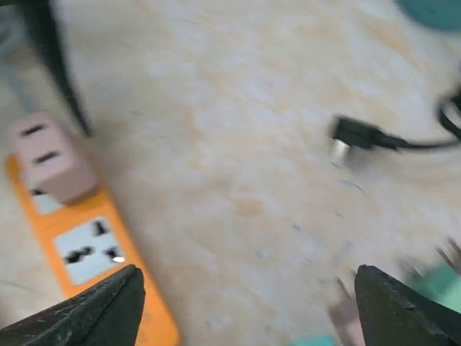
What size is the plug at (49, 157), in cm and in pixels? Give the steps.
Real size ≈ 5.4 cm
Edges: (21, 119), (81, 199)
Size in pixels = √((81 − 21)² + (199 − 119)²) = 100 px
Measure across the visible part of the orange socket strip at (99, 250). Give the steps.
Real size ≈ 4.8 cm
Edges: (54, 274), (128, 235)
Size in pixels = √((128 − 54)² + (274 − 235)²) = 84 px
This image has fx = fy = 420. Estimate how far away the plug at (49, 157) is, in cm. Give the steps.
Depth = focal length × real size ÷ size in pixels = 420 × 5.4 ÷ 100 = 22.7 cm
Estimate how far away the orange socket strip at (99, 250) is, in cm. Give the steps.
Depth = focal length × real size ÷ size in pixels = 420 × 4.8 ÷ 84 = 24.0 cm
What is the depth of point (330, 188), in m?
0.324
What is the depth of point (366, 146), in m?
0.302
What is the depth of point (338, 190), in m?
0.324
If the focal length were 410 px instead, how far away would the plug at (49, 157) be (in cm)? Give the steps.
Depth = focal length × real size ÷ size in pixels = 410 × 5.4 ÷ 100 = 22.1 cm
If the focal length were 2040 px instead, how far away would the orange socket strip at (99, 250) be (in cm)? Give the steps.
Depth = focal length × real size ÷ size in pixels = 2040 × 4.8 ÷ 84 = 116.6 cm
